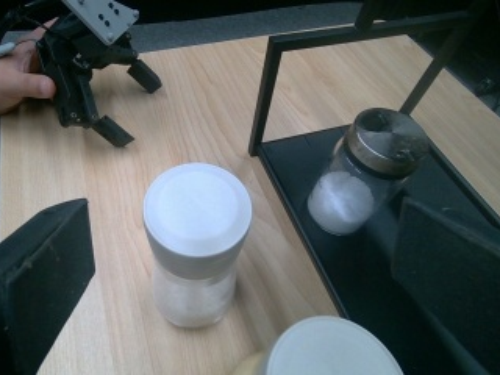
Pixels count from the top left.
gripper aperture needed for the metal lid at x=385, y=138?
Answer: Around 51 millimetres
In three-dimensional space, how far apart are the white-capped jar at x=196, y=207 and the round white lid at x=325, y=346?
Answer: Around 84 millimetres
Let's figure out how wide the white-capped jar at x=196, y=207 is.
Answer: Around 45 millimetres
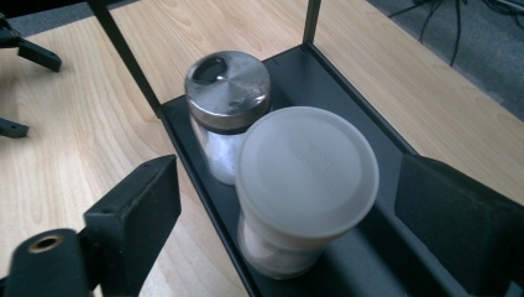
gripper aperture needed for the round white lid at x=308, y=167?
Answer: Around 52 millimetres
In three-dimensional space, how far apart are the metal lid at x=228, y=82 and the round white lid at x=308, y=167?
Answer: Around 86 millimetres
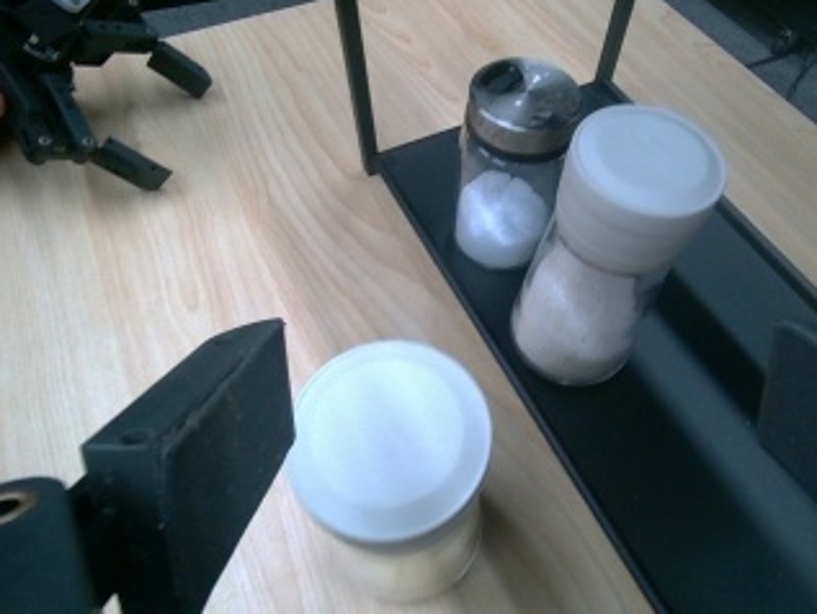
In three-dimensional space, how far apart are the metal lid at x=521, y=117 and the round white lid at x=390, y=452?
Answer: Around 166 millimetres
